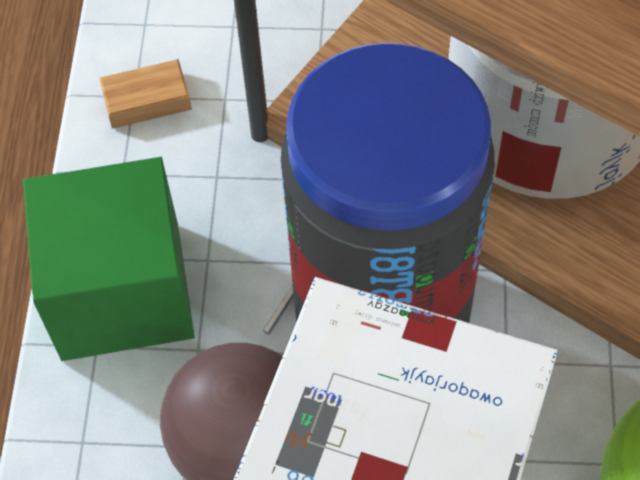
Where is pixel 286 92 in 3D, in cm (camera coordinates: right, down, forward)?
(-1.5, -6.4, 57.4)

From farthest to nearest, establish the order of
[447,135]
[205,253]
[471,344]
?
[205,253] > [447,135] > [471,344]

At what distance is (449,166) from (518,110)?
101 millimetres

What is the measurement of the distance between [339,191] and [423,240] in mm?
33

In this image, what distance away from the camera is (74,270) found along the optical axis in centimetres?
48.7

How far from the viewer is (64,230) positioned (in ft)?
1.625

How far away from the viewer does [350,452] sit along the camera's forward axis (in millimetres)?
322

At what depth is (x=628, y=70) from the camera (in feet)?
1.350

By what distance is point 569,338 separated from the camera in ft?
1.728

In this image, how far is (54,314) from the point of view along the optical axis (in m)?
0.493

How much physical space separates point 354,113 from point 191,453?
0.135 metres

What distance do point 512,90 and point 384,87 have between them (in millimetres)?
85

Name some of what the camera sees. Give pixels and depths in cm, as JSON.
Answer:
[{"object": "jar", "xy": [388, 178], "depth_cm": 40.0}, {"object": "block", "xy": [145, 93], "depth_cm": 57.7}]

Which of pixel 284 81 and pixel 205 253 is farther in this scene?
pixel 284 81

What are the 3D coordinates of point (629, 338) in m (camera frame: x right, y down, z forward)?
(0.120, 0.038, 0.514)

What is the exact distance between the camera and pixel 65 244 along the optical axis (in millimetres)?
492

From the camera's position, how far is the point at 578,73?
1.349 feet

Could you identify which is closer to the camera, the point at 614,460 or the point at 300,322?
the point at 300,322
